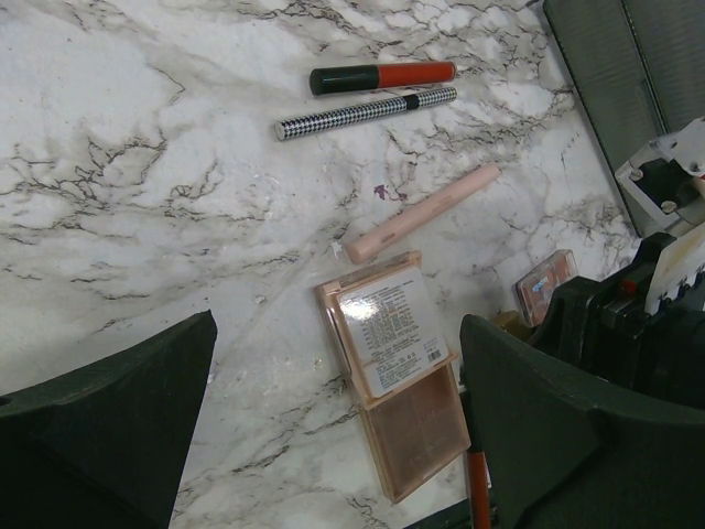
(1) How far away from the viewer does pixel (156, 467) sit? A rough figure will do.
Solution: 11 cm.
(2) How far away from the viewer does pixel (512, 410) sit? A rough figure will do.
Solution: 10 cm.
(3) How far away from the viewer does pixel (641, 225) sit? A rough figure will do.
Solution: 41 cm.
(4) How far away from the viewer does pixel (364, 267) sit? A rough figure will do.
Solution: 25 cm.
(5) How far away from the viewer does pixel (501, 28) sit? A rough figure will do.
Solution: 32 cm.
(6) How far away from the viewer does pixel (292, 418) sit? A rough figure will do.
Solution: 23 cm.
